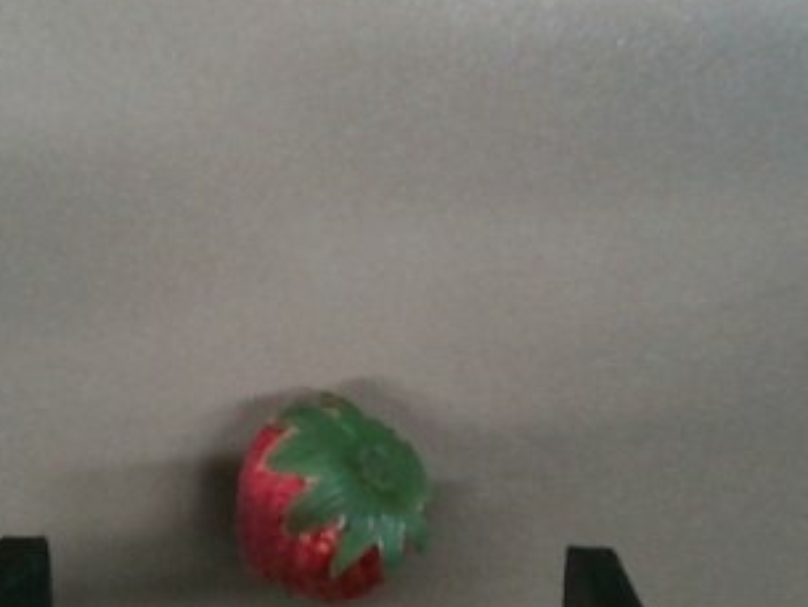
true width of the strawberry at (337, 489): 1.2 in
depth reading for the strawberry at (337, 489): 6.3 in
